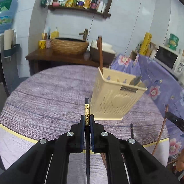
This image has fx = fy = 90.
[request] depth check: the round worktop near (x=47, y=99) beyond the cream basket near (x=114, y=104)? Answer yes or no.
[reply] yes
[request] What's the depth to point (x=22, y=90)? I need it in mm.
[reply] about 280 mm
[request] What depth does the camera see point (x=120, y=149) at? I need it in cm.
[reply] about 6.0 cm
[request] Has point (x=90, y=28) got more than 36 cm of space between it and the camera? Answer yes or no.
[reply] yes
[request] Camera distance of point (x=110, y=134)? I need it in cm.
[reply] about 7.6 cm
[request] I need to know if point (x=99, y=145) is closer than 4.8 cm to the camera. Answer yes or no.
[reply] no
